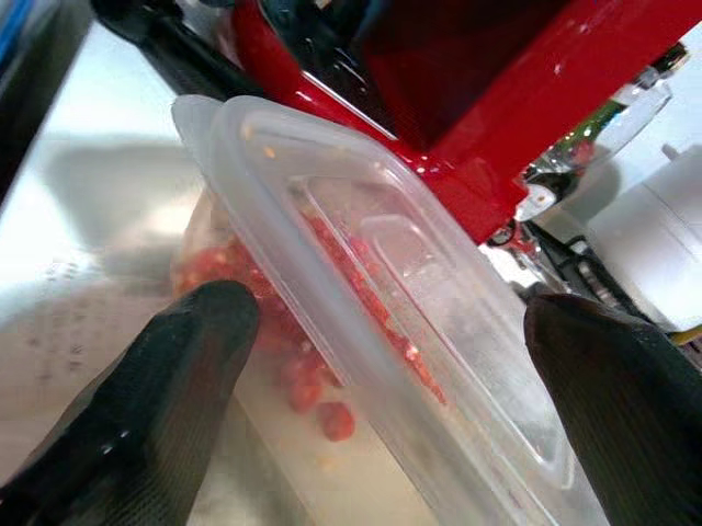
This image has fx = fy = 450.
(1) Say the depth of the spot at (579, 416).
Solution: About 8.1 cm from the camera.
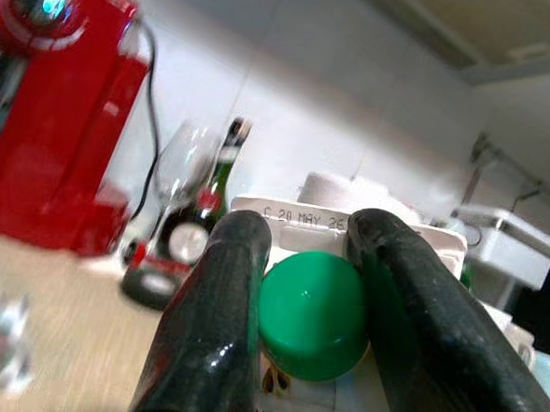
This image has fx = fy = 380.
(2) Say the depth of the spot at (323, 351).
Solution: About 7.4 cm from the camera.
